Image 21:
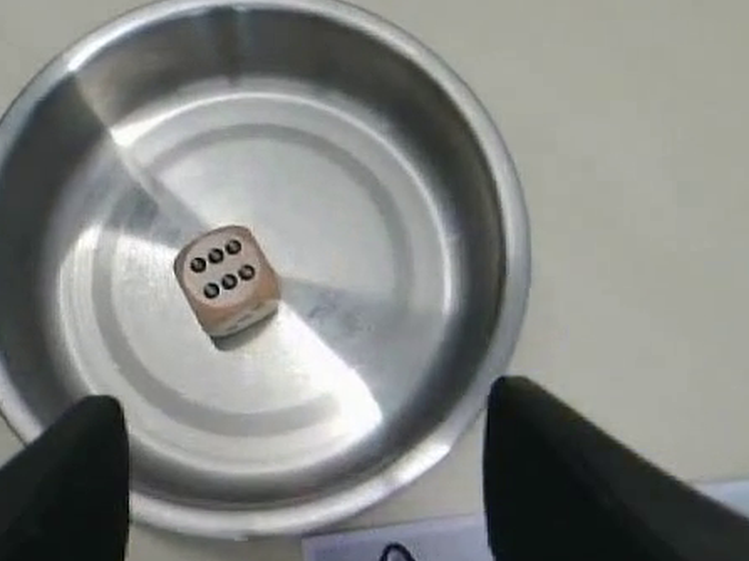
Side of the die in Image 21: left.
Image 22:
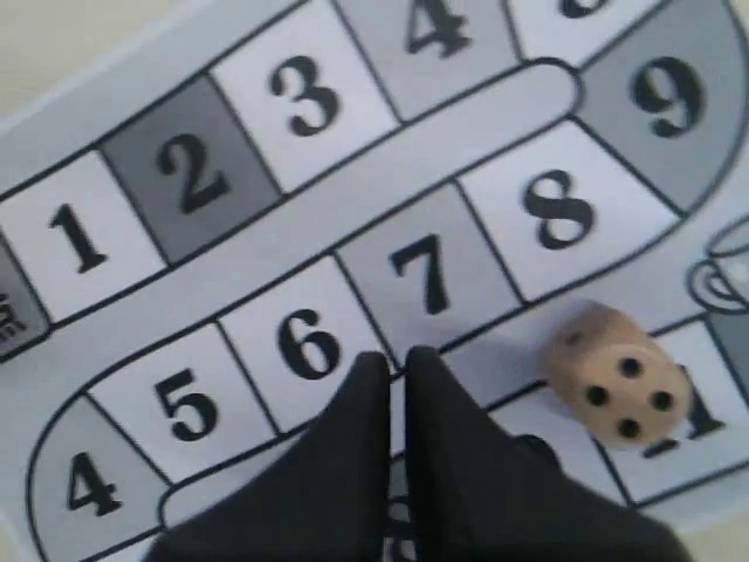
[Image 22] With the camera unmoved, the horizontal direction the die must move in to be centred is left.
